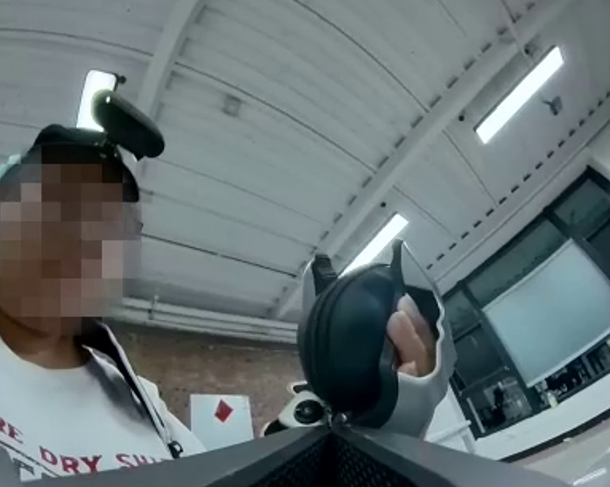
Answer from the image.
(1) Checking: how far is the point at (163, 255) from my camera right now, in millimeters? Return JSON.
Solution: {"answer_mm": 2383}
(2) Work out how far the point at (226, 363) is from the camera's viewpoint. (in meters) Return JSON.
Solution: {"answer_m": 2.686}
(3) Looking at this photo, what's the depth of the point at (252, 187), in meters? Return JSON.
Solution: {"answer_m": 2.176}
